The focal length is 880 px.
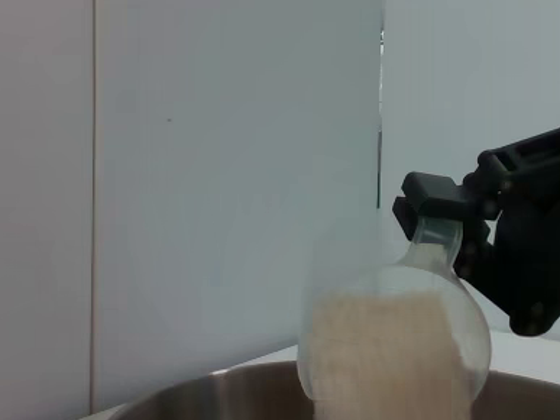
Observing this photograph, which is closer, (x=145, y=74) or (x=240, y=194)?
(x=145, y=74)

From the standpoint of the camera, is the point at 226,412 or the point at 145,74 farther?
the point at 145,74

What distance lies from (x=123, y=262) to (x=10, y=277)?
3.73 inches

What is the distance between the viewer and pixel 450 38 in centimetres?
86.6

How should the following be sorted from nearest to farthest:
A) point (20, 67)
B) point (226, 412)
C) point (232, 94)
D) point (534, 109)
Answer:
point (226, 412) → point (20, 67) → point (232, 94) → point (534, 109)

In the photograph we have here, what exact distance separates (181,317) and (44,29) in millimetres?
251

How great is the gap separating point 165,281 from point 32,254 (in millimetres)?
127

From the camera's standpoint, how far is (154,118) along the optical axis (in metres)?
0.658

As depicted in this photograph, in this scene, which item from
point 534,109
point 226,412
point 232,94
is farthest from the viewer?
point 534,109

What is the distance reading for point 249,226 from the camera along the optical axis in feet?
2.496

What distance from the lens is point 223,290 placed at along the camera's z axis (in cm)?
74.0

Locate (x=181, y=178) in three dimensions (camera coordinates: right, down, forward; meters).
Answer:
(-0.077, -0.024, 0.688)

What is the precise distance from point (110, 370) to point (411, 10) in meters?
0.471

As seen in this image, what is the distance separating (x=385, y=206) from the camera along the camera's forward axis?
3.041 feet

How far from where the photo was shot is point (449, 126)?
0.878m

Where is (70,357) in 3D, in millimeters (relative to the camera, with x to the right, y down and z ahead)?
(-144, 101, 616)

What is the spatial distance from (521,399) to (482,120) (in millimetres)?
513

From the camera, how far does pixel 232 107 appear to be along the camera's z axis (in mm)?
727

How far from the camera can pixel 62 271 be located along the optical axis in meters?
0.604

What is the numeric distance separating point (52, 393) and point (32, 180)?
0.146m

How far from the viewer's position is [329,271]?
33.88 inches

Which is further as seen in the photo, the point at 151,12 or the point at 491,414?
the point at 151,12

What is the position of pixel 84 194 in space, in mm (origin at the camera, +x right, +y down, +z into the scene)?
(-135, -11, 613)
